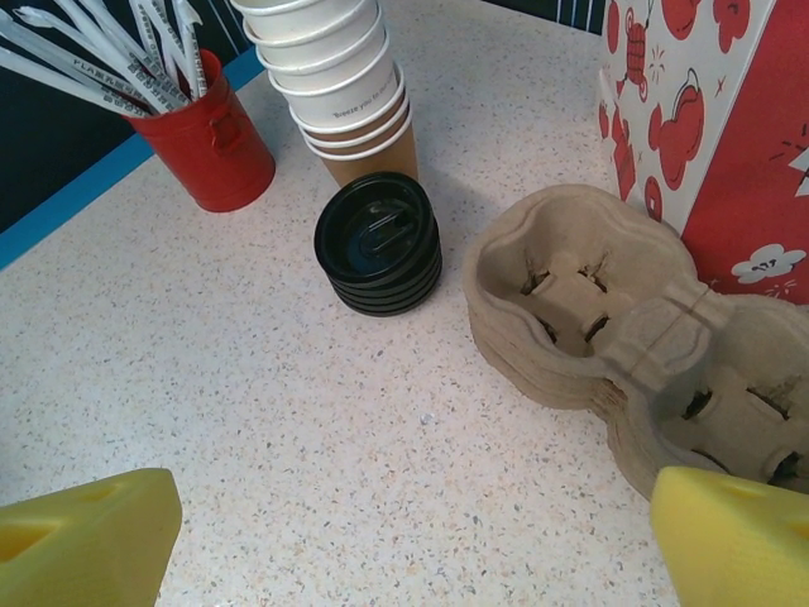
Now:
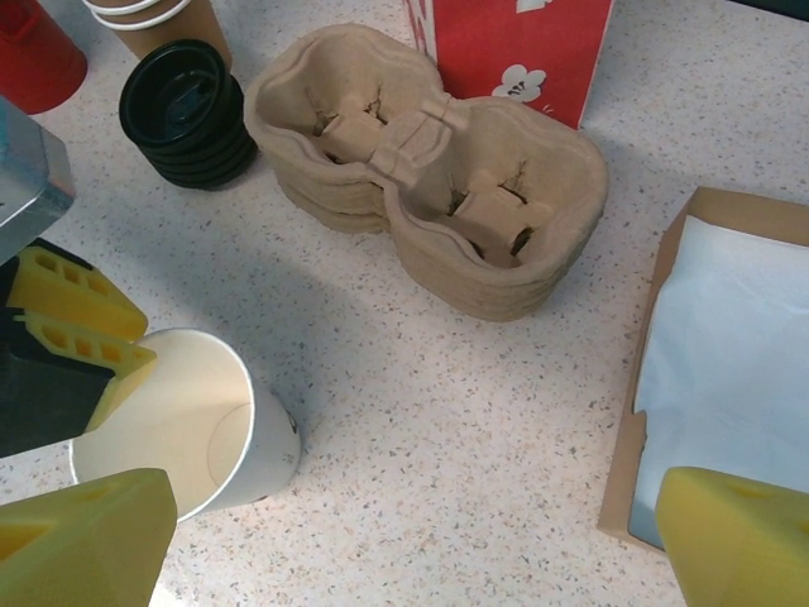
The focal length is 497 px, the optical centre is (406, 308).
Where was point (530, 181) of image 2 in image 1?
[799, 398]
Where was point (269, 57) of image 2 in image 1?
[453, 178]
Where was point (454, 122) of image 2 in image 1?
[707, 316]
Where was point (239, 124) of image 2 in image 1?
[432, 263]
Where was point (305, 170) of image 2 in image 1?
[531, 356]
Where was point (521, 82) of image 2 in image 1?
[772, 260]
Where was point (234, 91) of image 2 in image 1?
[434, 231]
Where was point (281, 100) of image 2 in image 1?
[500, 262]
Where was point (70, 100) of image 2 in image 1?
[255, 202]
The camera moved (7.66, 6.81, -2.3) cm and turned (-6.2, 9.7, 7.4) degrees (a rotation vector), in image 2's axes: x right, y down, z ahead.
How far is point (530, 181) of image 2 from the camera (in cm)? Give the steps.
Same point in image 1: (799, 398)
Lens distortion: small
Corrected for the turn = (799, 398) rotated by (6.2, -9.7, -7.4) degrees = (679, 296)
Shift in x = 679 - 530 = 149 px
Pixels from centre = 679 - 406 = 273 px
Depth = (focal length × move right - pixels from centre × move ahead) / shift = (497 × 7.66 - 273 × (-2.3)) / 149 = (3807.02 - (-627.9)) / 149 = 4434.92 / 149 = 29.8 cm
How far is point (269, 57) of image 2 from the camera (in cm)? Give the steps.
Same point in image 1: (453, 178)
Lens distortion: small
Corrected for the turn = (453, 178) rotated by (6.2, -9.7, -7.4) degrees = (348, 119)
Shift in x = 348 - 269 = 79 px
Pixels from centre = 348 - 406 = -58 px
Depth = (focal length × move right - pixels from centre × move ahead) / shift = (497 × 7.66 - (-58) × (-2.3)) / 79 = (3807.02 - 133.4) / 79 = 3673.62 / 79 = 46.5 cm
